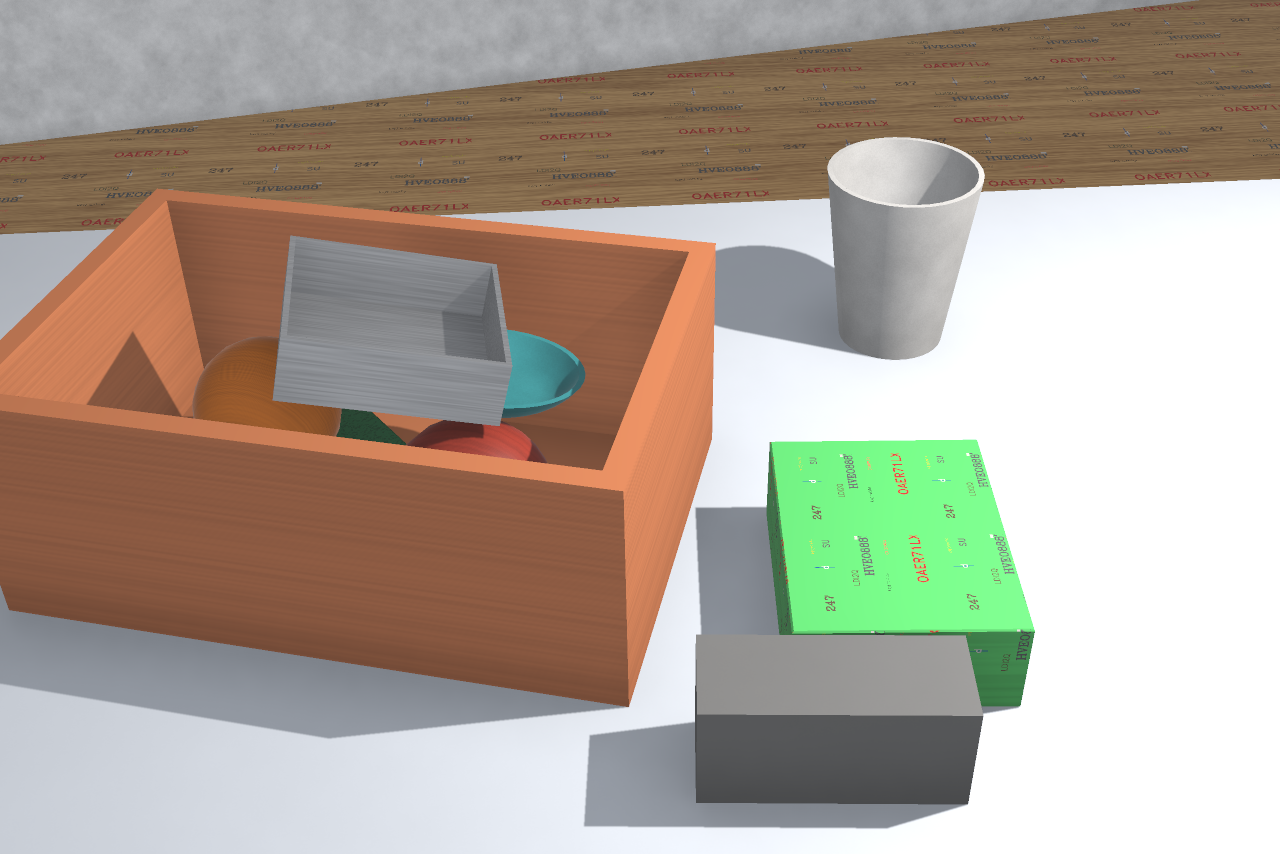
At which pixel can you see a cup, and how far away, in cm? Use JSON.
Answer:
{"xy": [899, 242], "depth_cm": 81.7}

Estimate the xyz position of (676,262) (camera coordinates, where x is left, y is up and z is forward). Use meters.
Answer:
(-0.018, 0.081, 0.741)

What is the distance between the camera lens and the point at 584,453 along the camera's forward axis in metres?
0.800

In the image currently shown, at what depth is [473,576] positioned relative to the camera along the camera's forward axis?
0.631 meters

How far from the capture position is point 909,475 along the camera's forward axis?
0.711m

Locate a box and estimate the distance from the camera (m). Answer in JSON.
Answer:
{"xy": [898, 550], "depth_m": 0.667}

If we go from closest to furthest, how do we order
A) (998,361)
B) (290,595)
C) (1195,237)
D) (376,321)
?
(290,595)
(376,321)
(998,361)
(1195,237)

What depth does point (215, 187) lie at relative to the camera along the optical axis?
9.757 ft

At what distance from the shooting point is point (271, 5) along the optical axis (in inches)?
123.16

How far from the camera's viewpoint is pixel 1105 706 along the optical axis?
653 mm

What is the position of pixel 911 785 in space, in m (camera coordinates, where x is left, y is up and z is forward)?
(-0.109, -0.144, 0.605)

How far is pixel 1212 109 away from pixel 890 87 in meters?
0.679

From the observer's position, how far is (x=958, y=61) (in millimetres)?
3431

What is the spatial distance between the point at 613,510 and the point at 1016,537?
0.249 m

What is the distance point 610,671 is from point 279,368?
0.629ft

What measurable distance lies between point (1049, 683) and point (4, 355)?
484 mm

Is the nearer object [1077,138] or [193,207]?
[193,207]

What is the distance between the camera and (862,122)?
3.176 meters
